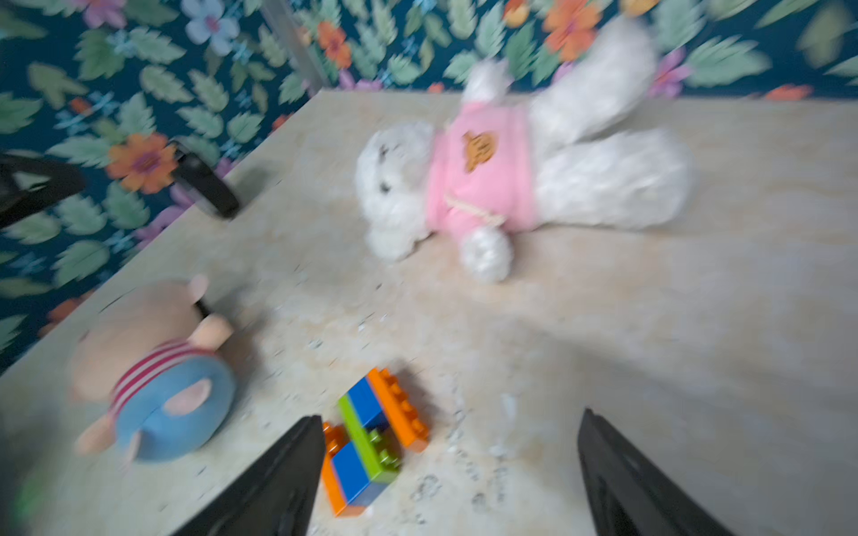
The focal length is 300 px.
What horizontal-and-vertical displacement aligns the gripper with the block located at <371, 441>, in cm?
It needs 4.9 centimetres left and 11.0 centimetres down.
how far in front of the tool tip is the block located at <371, 441>, along the approach
(Unit: cm)
That'd be 7.2 centimetres.
